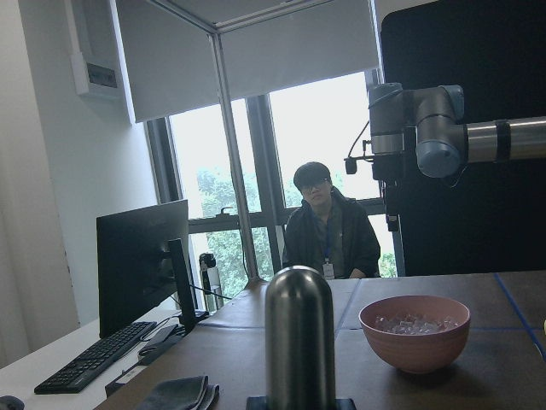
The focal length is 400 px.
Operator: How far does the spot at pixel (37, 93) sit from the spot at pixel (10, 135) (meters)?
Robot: 0.267
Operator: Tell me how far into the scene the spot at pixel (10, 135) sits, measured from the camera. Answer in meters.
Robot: 2.006
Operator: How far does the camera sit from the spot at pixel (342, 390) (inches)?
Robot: 27.2
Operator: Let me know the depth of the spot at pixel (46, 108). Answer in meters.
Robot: 1.987
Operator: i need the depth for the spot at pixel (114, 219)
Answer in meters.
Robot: 1.002
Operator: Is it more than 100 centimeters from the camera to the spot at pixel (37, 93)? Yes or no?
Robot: yes
